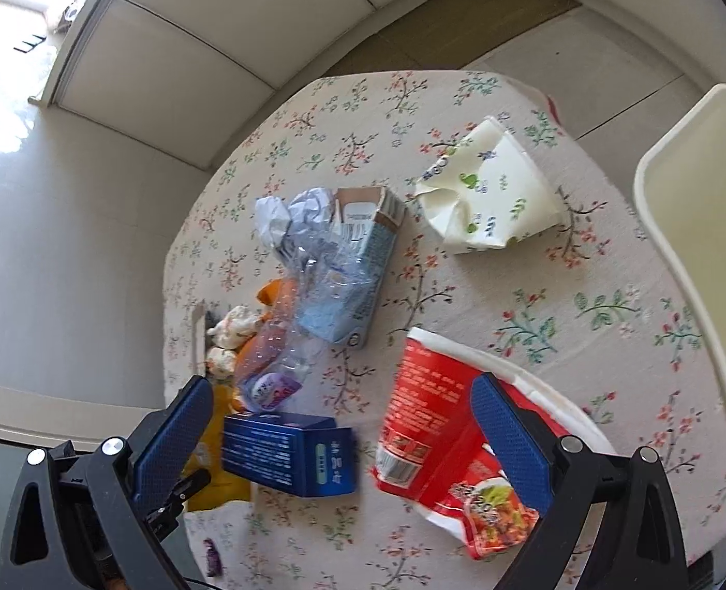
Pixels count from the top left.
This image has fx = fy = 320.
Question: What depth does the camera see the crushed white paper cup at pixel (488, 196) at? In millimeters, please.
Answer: About 179 millimeters.

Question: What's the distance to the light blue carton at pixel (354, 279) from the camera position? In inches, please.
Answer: About 8.6 inches.

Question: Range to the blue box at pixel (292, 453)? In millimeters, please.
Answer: About 211 millimeters.

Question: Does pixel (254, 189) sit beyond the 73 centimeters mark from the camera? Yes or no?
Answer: No.

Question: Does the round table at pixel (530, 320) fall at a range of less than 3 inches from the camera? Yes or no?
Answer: No.

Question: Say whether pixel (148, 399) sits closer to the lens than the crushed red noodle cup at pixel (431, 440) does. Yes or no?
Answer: No.

